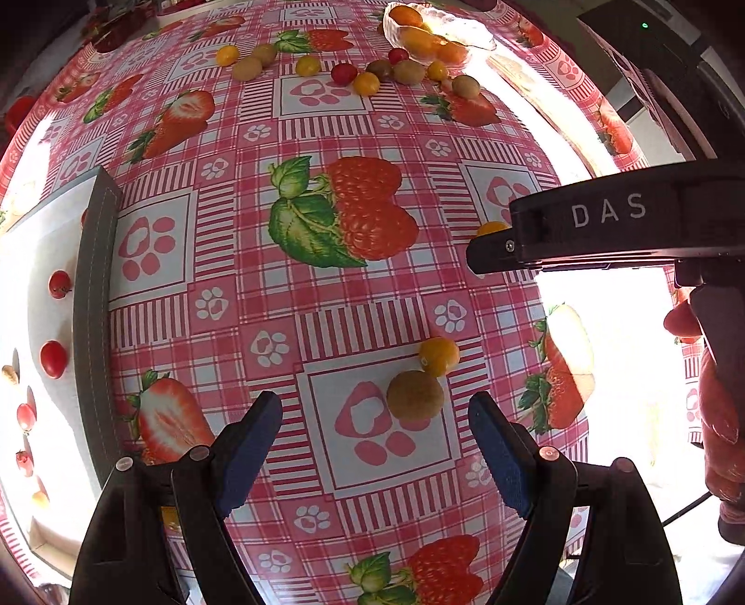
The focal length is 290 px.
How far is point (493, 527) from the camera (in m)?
0.134
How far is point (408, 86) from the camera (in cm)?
19.3
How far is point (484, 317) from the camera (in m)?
0.158
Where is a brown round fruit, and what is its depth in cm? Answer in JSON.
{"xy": [415, 395], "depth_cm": 13.3}
